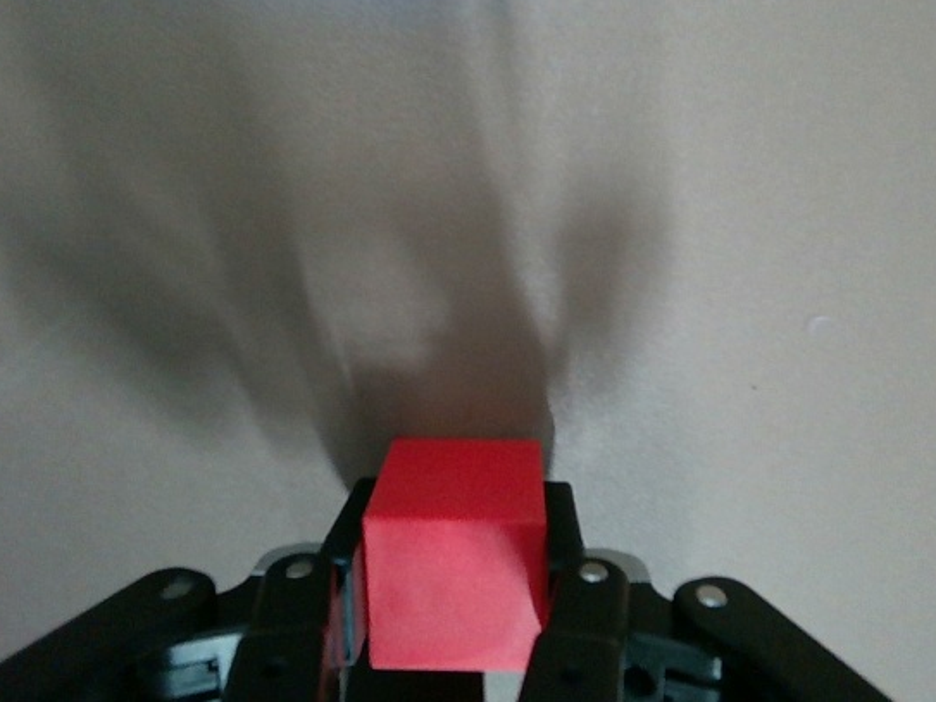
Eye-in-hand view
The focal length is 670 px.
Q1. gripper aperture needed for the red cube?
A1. Approximately 3.4 cm.

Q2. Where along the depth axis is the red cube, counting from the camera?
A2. 12.8 cm or so.

